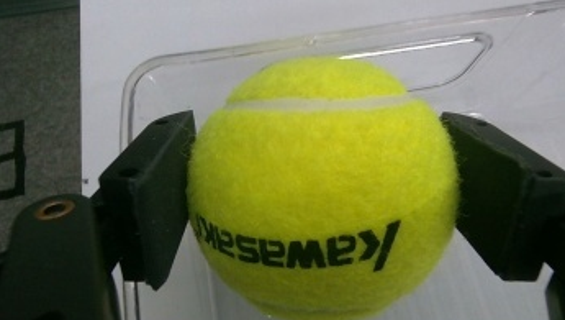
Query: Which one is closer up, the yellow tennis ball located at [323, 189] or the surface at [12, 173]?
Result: The yellow tennis ball located at [323, 189].
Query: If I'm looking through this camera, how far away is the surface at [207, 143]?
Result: 3.5 inches.
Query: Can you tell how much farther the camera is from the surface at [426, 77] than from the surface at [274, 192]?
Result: 4.4 inches.
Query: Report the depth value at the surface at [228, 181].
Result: 3.1 inches.
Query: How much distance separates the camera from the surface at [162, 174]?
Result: 3.4 inches.
